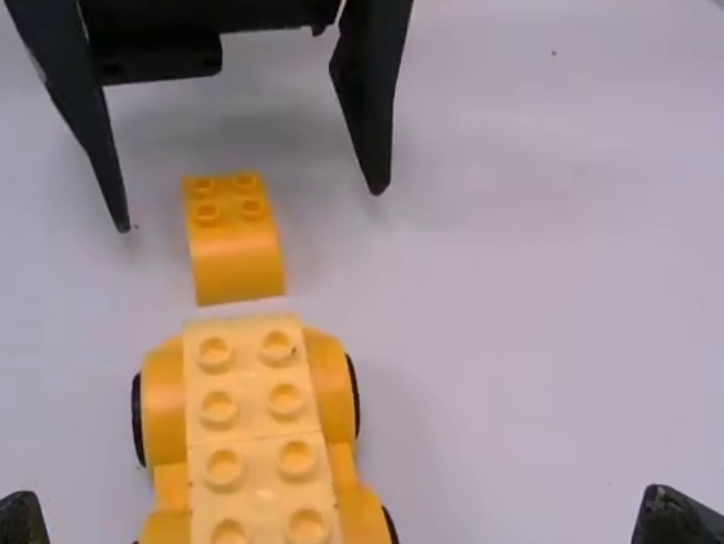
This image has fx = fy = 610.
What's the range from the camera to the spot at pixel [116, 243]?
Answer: 229 millimeters, roughly.
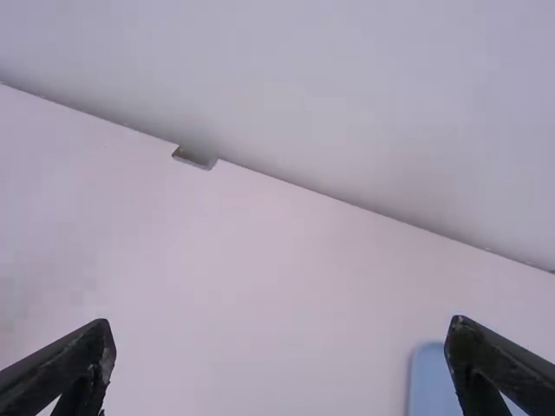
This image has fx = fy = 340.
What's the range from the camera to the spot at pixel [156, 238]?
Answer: 418 millimeters, roughly.
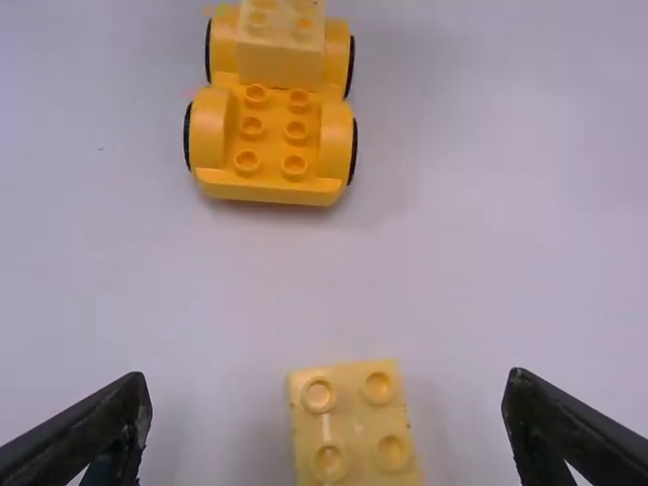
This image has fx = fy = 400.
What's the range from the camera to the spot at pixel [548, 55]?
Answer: 223 millimeters, roughly.
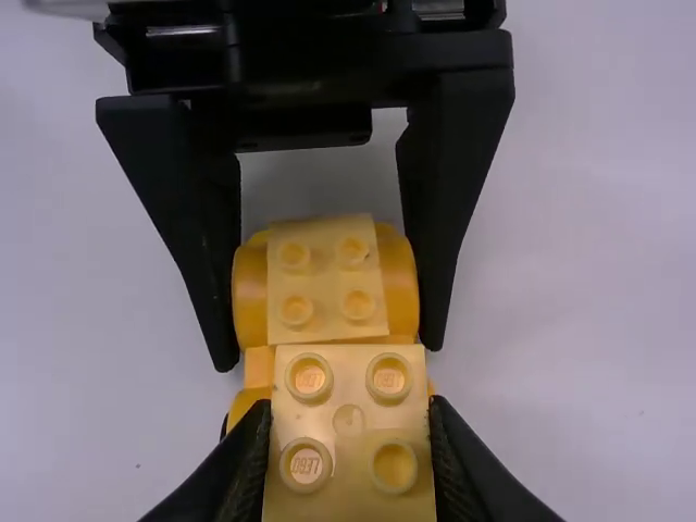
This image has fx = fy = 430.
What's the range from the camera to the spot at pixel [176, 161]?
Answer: 103 millimeters, roughly.
